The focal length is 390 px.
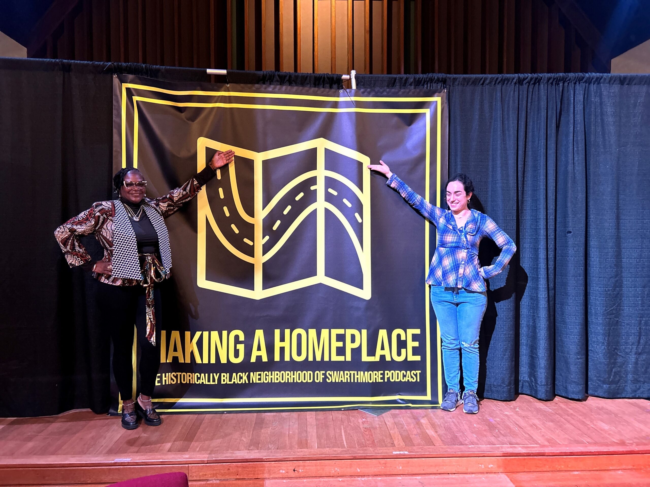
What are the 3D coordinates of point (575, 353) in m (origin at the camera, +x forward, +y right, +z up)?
(2.75, 1.75, -0.77)

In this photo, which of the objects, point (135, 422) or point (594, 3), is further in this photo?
point (594, 3)

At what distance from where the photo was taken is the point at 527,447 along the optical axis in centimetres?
219

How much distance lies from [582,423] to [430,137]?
6.83 feet

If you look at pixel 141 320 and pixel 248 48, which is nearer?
pixel 141 320

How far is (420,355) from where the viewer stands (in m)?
2.72

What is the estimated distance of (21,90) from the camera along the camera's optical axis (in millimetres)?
2561

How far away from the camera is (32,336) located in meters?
2.57

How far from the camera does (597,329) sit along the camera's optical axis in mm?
2773

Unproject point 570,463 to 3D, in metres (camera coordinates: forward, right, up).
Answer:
(2.18, 1.36, -1.22)

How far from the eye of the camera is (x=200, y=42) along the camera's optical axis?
10.1ft

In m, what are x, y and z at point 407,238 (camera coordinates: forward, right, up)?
(2.73, 0.58, 0.03)

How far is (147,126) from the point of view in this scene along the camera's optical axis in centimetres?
260

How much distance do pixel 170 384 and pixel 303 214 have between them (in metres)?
1.44

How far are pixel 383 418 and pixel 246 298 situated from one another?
119cm

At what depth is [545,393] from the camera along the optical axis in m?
2.74

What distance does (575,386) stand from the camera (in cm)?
275

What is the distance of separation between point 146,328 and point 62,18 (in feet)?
8.29

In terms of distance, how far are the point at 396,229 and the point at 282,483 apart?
5.49 ft

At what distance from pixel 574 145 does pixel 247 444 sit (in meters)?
2.92

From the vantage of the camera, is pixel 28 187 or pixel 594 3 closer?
pixel 28 187
